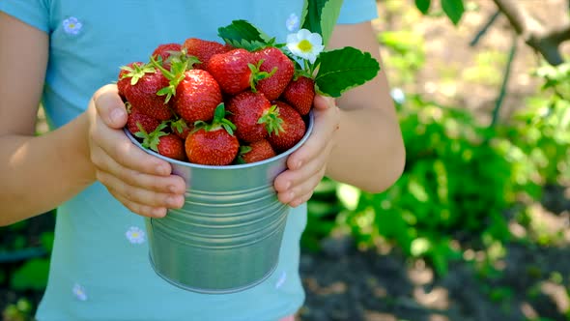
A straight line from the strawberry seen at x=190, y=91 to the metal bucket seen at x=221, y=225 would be 11cm long.
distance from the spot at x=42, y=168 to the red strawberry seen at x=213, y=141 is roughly 21cm
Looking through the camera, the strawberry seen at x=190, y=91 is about 77cm away.
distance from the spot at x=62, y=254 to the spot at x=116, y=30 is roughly 24cm
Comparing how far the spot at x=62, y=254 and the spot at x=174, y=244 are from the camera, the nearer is the spot at x=174, y=244.
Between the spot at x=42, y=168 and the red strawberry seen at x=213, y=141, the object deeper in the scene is the spot at x=42, y=168.
